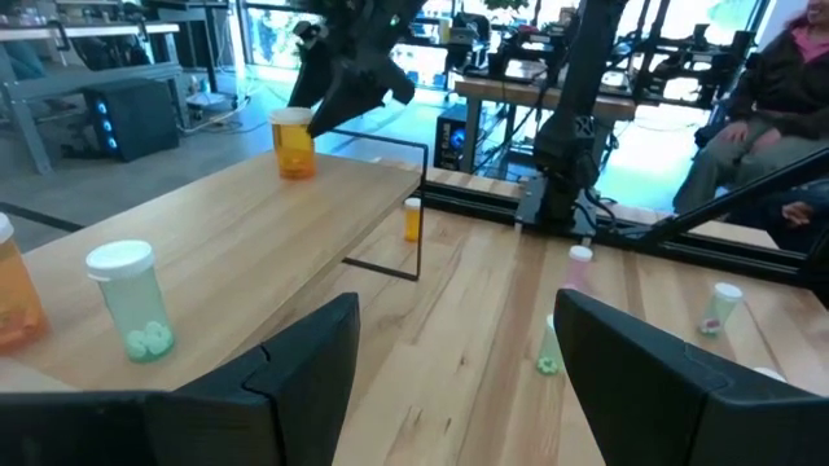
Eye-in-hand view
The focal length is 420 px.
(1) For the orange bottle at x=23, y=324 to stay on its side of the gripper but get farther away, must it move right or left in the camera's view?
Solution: Left.
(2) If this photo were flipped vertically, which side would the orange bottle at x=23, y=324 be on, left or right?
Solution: Left.
